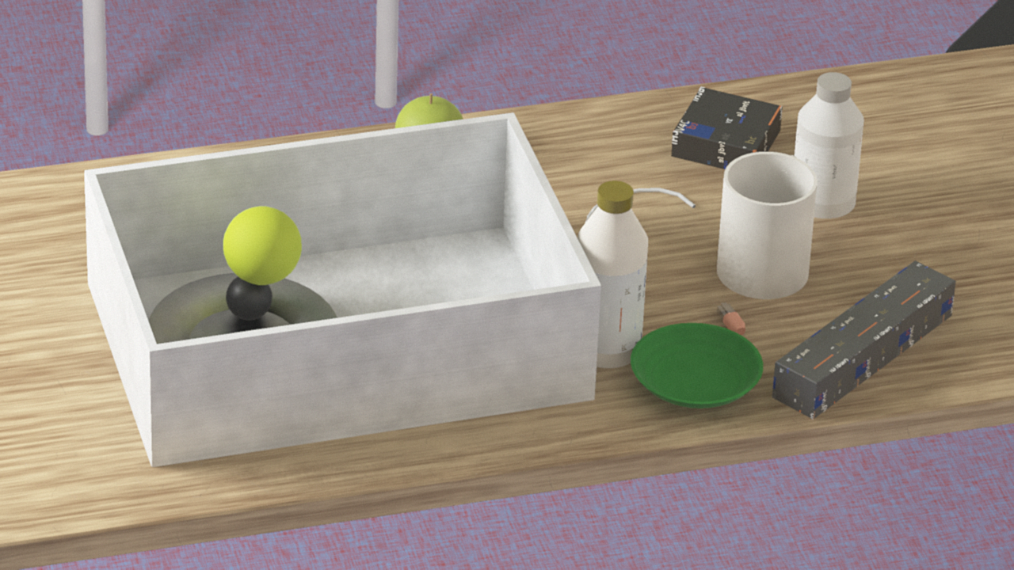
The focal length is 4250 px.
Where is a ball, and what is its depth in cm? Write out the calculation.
Position in the image: (262, 245)
Opposite edges: (223, 245), (301, 245)
Apparent size = 301 - 223 = 78 px
Physical size ≈ 6.5 cm
Distance = focal length · physical size / apparent size = 4250 · 6.5 / 78 = 354.2 cm
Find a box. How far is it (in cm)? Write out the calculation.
Position in the image: (863, 340)
Opposite edges: (843, 312), (883, 366)
Apparent size = √((883 - 843)² + (366 - 312)²) = 67 px
Physical size ≈ 5.7 cm
Distance = focal length · physical size / apparent size = 4250 · 5.7 / 67 = 361.6 cm
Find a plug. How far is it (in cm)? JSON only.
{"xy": [731, 318], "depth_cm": 365.3}
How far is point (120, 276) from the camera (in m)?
3.500
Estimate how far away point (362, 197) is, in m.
3.701
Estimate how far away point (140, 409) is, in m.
3.498
